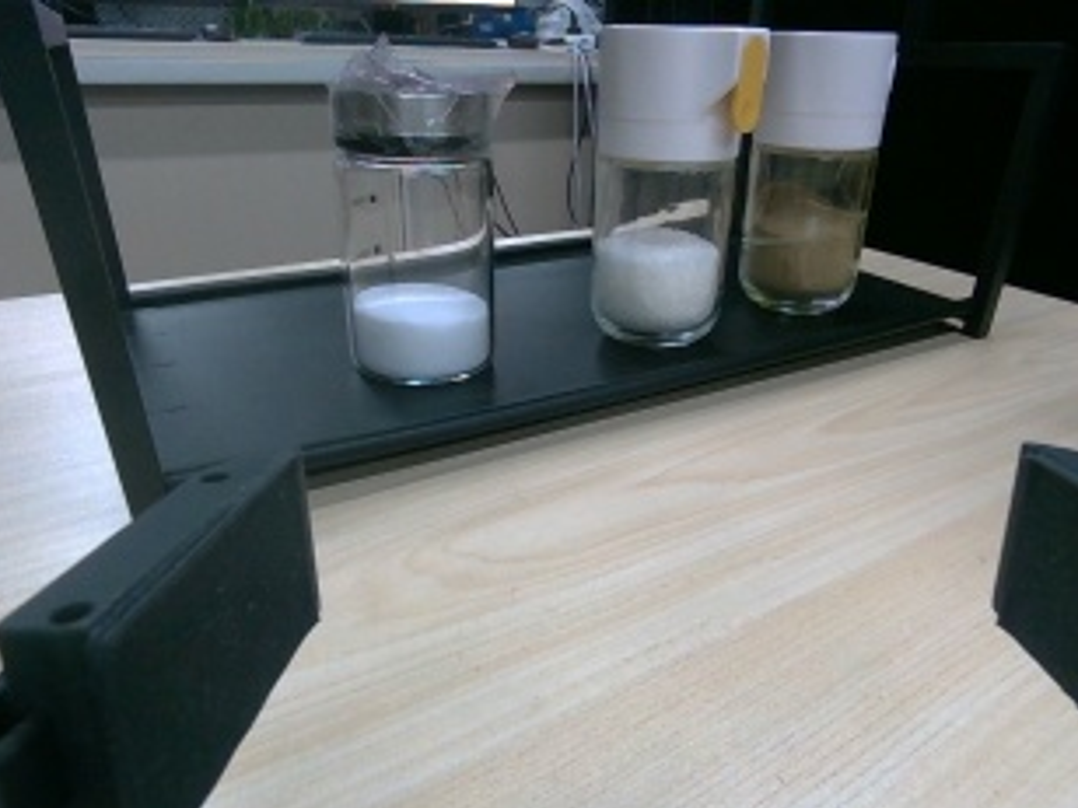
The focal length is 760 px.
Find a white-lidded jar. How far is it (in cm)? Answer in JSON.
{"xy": [680, 71], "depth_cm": 27.9}
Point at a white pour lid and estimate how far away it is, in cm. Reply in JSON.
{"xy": [827, 82], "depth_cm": 32.8}
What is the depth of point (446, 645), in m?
0.185
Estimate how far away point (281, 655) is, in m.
0.088
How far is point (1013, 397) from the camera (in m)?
0.334
